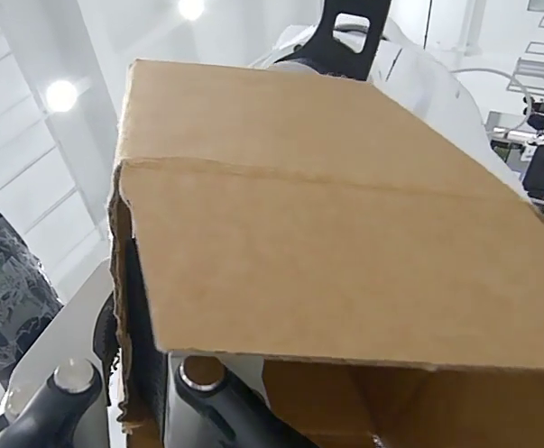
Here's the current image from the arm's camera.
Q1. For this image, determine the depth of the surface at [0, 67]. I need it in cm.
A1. 290.2

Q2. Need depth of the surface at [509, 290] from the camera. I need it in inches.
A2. 3.3

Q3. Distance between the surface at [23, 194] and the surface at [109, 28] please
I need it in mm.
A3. 1656

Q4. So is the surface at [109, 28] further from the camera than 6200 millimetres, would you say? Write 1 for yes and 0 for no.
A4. 0

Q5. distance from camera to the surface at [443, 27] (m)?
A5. 6.236

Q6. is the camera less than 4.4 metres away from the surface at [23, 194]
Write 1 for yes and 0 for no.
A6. 1

